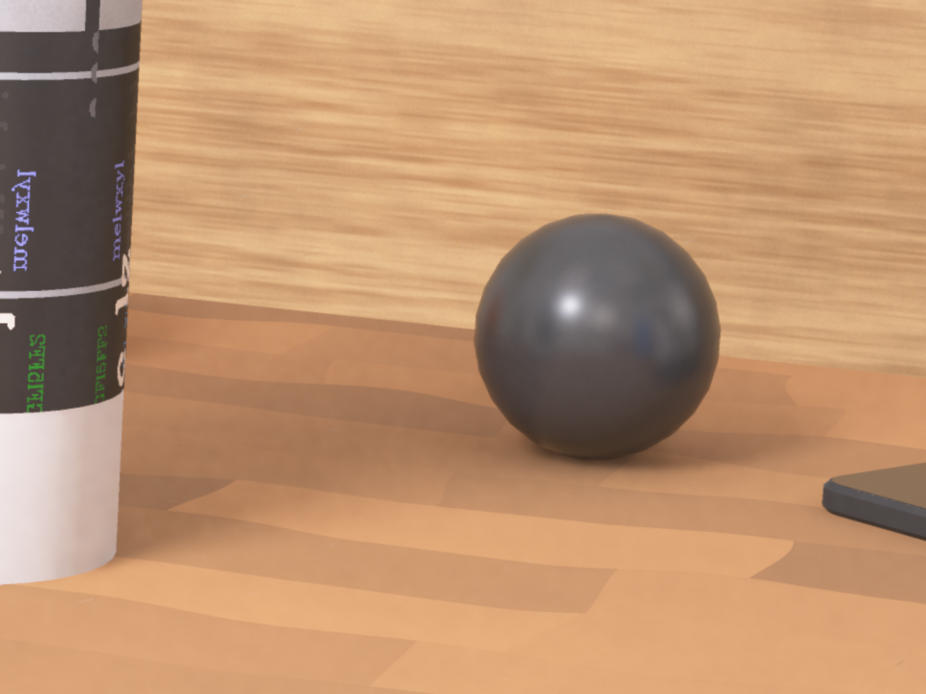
Where along the depth axis is the point at (874, 500), counting from the camera? I need it in meters. Answer in a sentence.
The camera is 1.022 m from the point at (874, 500).
the ball at pixel (597, 336) or the point at (80, 106) nearer to camera
Answer in a sentence.
The point at (80, 106) is nearer the lens.
For the point at (211, 20) and the point at (21, 78), how much farther from the camera is the first? I need it in meters. Answer in a sentence.
The point at (211, 20) is 0.513 m farther back.
How far is the point at (95, 519) from me, looking through this camera? I need it in meters. Tell me briefly.
Around 0.928 m.
Let me check the distance from the ball at pixel (597, 336) to the point at (673, 311). I need it in meters. Answer in a sentence.
I get 0.022 m.
depth of the point at (673, 311)
I need it in meters. Tell me briefly.
Close to 1.052 m.
How far back from the lens is the point at (667, 286)? I need it in meters. Answer in a sentence.
Its depth is about 1.054 m.
How far is it from the point at (21, 78) over to the point at (95, 519)? I need it in meters. Tell me briefly.
Roughly 0.108 m in a straight line.
